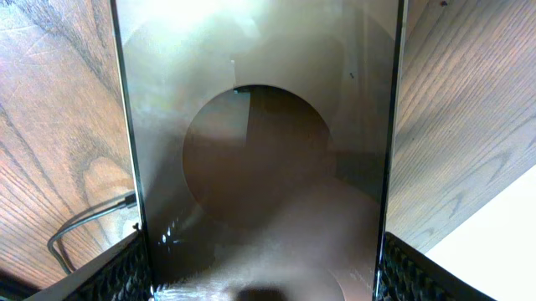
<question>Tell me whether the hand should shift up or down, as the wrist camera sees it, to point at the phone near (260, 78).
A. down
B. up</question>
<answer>B</answer>
